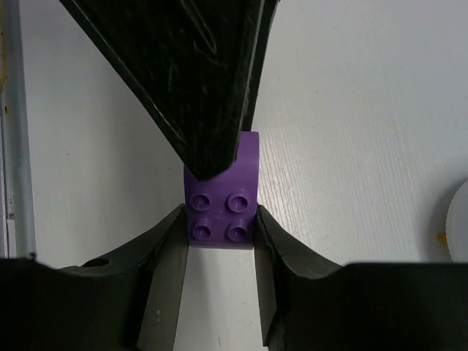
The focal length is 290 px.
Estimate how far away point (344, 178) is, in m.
0.301
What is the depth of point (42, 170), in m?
0.279
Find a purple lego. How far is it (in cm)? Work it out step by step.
Location: (221, 202)
Edge pixels: (185, 190), (257, 190)
Span in the image = 257 - 185 = 72 px
Real span ~ 3.0 cm
Depth = focal length * real span / span in the image = 290 * 3.0 / 72 = 12.1 cm
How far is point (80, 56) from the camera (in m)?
0.302
